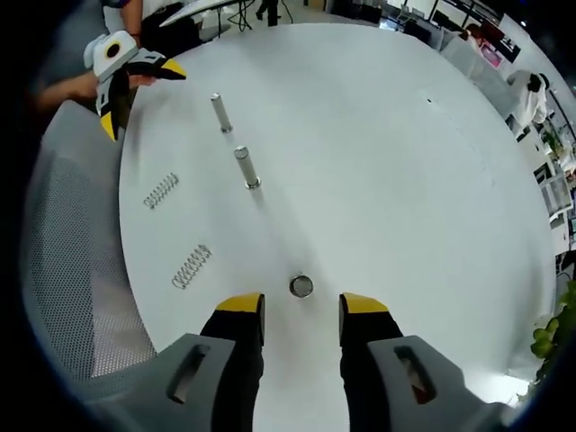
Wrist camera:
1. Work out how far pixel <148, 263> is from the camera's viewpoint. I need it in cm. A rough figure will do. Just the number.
16
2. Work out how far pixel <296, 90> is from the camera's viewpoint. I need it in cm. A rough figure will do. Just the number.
25
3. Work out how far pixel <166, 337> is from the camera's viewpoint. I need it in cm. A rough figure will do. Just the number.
14
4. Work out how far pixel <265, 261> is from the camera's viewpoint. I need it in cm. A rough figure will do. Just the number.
17
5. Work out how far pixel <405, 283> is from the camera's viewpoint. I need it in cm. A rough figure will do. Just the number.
16
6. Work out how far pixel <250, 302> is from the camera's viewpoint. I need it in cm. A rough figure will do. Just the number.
9
